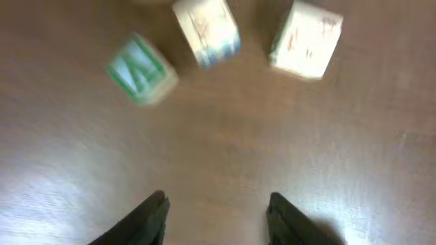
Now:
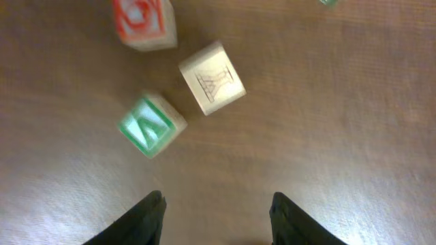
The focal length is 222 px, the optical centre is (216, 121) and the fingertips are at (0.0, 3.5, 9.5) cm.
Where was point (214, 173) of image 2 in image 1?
[207, 130]
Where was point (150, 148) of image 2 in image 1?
[140, 93]
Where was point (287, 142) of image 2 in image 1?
[281, 103]
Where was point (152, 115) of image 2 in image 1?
[142, 58]
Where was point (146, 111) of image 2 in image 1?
[136, 53]
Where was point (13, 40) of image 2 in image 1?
out of view
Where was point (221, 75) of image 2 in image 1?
[216, 19]
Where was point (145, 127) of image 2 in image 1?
[135, 71]
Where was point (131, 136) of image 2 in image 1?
[120, 79]
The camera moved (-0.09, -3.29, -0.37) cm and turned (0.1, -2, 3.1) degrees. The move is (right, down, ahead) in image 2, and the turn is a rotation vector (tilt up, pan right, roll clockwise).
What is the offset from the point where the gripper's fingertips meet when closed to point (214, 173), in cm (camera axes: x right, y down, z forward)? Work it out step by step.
In image 1: (207, 130)
Lens distortion: small
Corrected for the turn = (207, 130) rotated by (-0.1, 2, -3.1) degrees = (215, 131)
Parallax in y = 131 − 173 = -42 px
Pixels from centre = 131 − 121 = 10 px
Depth = (focal length × move down − pixels from centre × move ahead) / parallax = (222 × (-3.29) − 10 × (-0.37)) / (-42) = (-730.38 − (-3.7)) / (-42) = -726.68 / (-42) = 17.3 cm
Right of the camera = (x − centre x) × depth / focal length = (214 − 216) × 17.3 / 222 = -0.2 cm
Down from the camera = (y − centre y) × depth / focal length = (173 − 121) × 17.3 / 222 = 4.1 cm
From the fingertips = (right, down, depth) − fingertips = (-0.2, 4.1, 17.3) − (0.0, 3.5, 9.5) = (-0.2, 0.6, 7.8) cm
Between the fingers? no
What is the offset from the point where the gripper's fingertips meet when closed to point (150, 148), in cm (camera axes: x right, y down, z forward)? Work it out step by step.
In image 1: (140, 93)
Lens distortion: small
Corrected for the turn = (140, 93) rotated by (-0.1, 2, -3.1) degrees = (147, 98)
Parallax in y = 98 − 148 = -50 px
Pixels from centre = 98 − 121 = -23 px
Depth = (focal length × move down − pixels from centre × move ahead) / parallax = (222 × (-3.29) − (-23) × (-0.37)) / (-50) = (-730.38 − 8.51) / (-50) = -738.89 / (-50) = 14.8 cm
Right of the camera = (x − centre x) × depth / focal length = (150 − 216) × 14.8 / 222 = -4.4 cm
Down from the camera = (y − centre y) × depth / focal length = (148 − 121) × 14.8 / 222 = 1.8 cm
From the fingertips = (right, down, depth) − fingertips = (-4.4, 1.8, 14.8) − (0.0, 3.5, 9.5) = (-4.4, -1.7, 5.3) cm
Between the fingers? no
